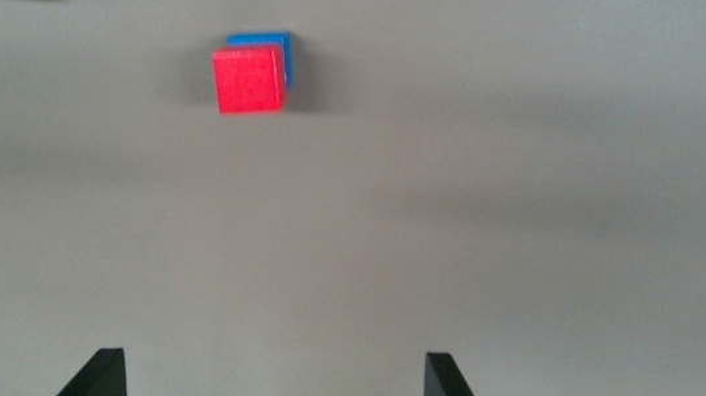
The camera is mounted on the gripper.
Q: Sideways, where's the red block compared to the fingertips (inches)? Format: JSON Positive means right.
A: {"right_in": -1.4}
Q: Give the along-axis distance from the fingertip plane to the red block. In inches, please. Format: JSON
A: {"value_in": 9.3}
